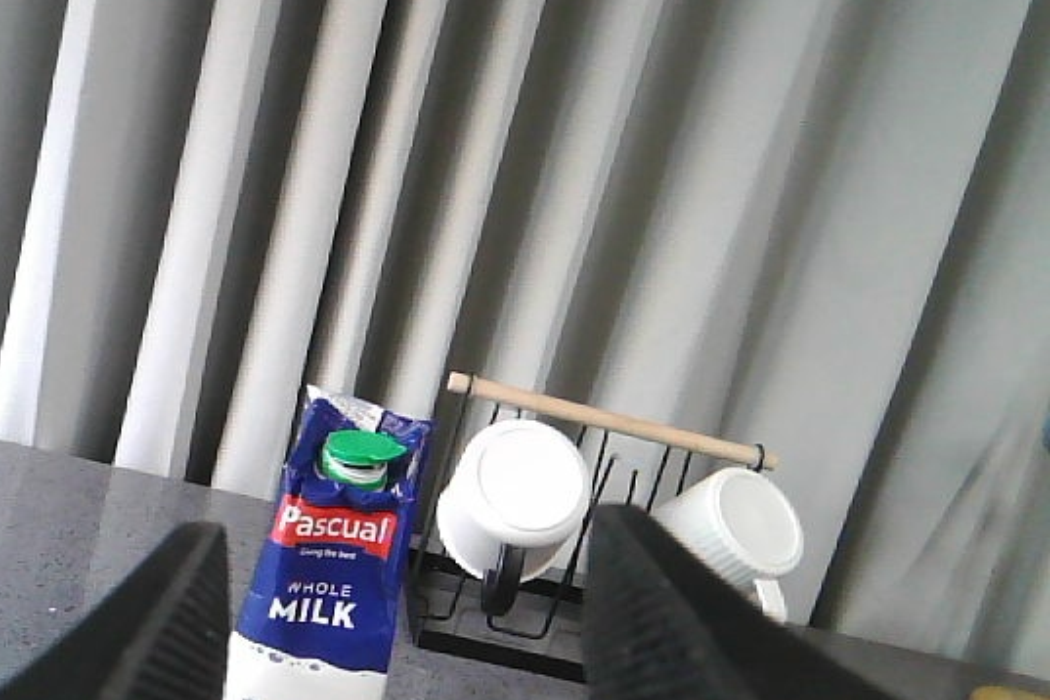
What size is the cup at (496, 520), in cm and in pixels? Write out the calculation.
True size ≈ 11.7 cm
Opposite edges: (460, 566), (563, 436)
Size in pixels = √((563 - 460)² + (566 - 436)²) = 166 px
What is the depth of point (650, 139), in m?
0.820
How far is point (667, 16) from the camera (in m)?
0.789
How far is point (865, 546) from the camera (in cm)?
90.2
